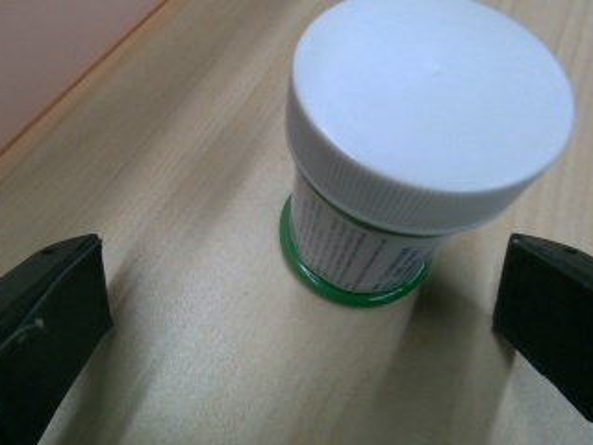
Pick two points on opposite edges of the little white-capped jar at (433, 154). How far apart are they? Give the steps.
Physical span ≈ 3.5 cm
Edges: (290, 147), (552, 160)
Apparent span = √((552 - 290)² + (160 - 147)²) = 262 px
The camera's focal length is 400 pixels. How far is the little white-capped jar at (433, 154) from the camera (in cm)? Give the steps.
Depth = focal length · physical span / apparent span = 400 · 3.5 / 262 = 5.3 cm
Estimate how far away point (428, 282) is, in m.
0.10
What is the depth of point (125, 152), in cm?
11.9
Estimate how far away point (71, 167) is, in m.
0.12
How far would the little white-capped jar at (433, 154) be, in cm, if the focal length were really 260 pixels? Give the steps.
Depth = focal length · physical span / apparent span = 260 · 3.5 / 262 = 3.5 cm
